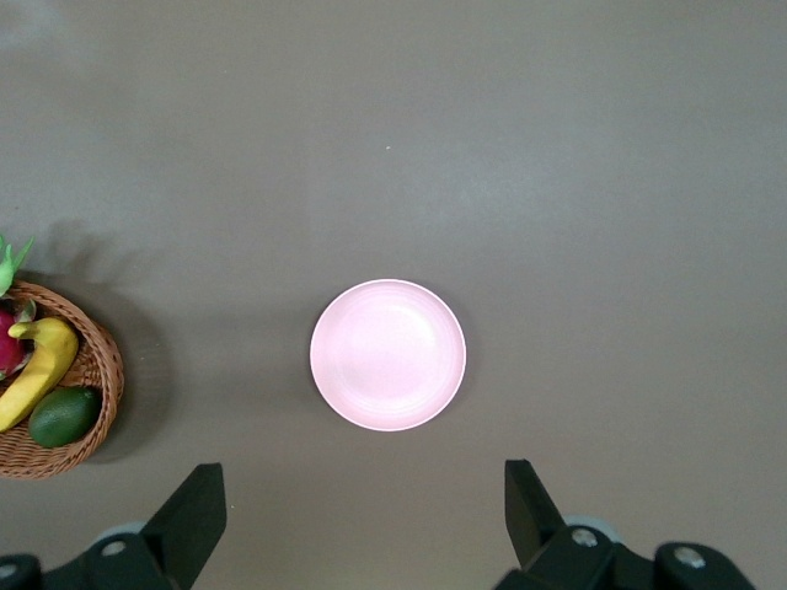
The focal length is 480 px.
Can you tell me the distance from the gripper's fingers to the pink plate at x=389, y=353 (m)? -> 0.450
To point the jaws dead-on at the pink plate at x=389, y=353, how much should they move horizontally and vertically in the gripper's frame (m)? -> right: 0.006, down: 0.065
